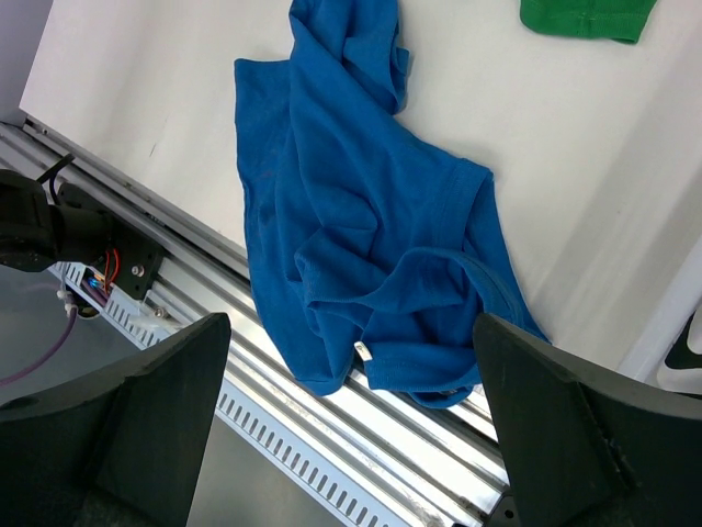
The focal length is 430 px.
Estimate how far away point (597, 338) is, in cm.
31.2
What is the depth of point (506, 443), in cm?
12.0
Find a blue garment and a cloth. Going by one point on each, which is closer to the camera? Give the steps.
Blue garment: pixel (376, 244), depth ≈ 36.9 cm
Cloth: pixel (586, 19), depth ≈ 31.5 cm
Comparison: 31.5 < 36.9
Answer: cloth
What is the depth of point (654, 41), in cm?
30.4
